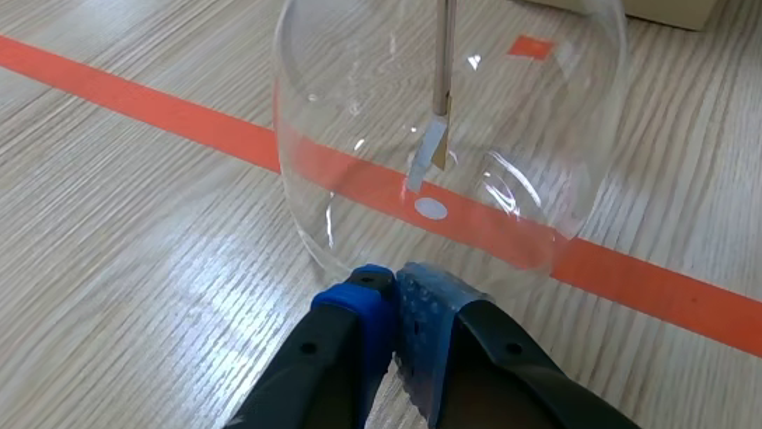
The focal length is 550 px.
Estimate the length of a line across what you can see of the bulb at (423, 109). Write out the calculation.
Real span ~ 14.3 cm
Edges: (275, 109), (619, 109)
Span in pixels = 619 - 275 = 344 px
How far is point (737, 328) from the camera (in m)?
0.16
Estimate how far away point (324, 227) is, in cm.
19.2
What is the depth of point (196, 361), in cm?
16.5
